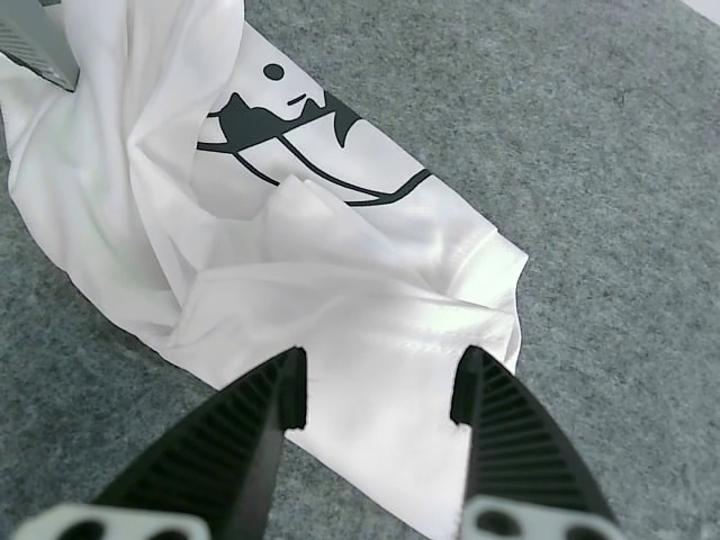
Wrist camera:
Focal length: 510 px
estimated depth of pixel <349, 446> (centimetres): 16.0
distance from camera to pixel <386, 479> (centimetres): 16.2
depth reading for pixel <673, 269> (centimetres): 24.0
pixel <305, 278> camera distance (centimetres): 16.4
